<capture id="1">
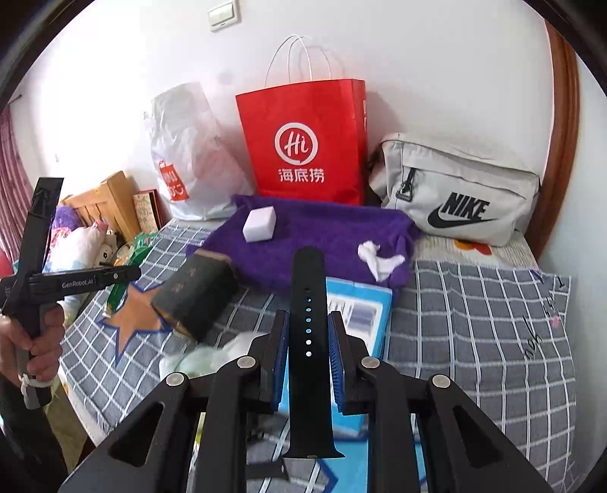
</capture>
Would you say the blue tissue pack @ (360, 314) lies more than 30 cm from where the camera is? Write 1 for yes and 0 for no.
0
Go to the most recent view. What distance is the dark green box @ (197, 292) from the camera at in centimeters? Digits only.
27.7
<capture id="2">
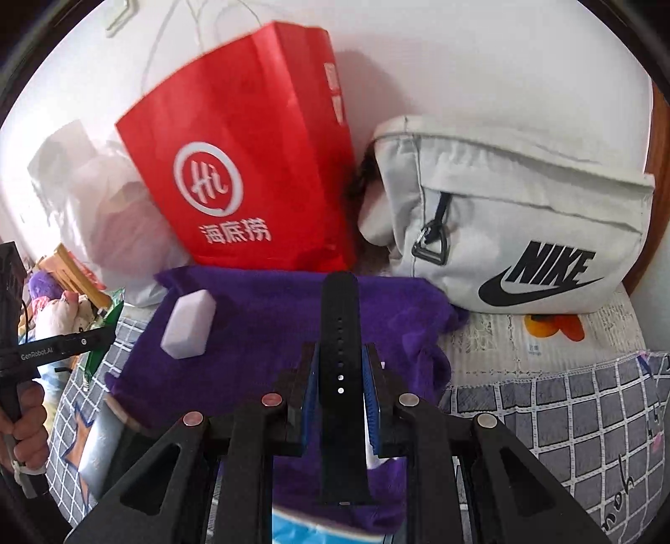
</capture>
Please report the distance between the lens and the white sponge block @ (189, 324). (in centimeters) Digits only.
24.9
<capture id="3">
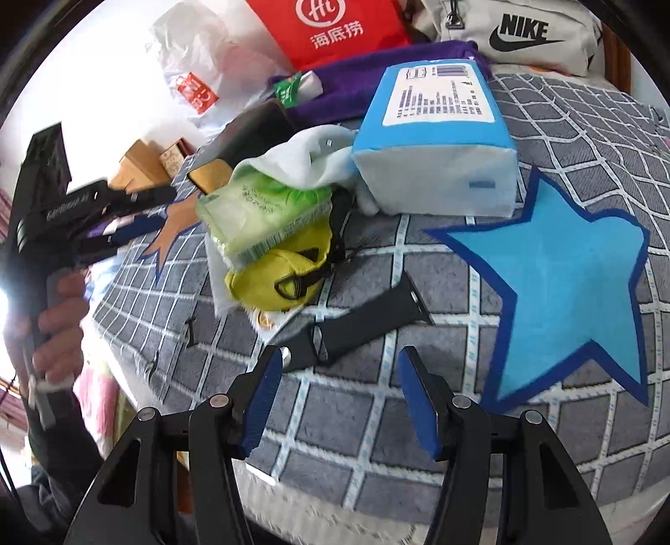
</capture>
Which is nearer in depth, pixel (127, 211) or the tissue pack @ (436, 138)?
tissue pack @ (436, 138)
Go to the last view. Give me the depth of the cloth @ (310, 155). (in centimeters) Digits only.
13.9
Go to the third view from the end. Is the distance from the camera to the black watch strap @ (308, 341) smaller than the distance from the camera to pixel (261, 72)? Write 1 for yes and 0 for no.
1
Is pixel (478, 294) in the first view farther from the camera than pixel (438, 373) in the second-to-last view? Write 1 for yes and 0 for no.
1
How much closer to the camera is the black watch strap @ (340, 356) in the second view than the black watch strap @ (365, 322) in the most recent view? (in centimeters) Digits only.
2.7
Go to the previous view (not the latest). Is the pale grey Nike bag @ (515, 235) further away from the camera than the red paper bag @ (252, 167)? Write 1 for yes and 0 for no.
0
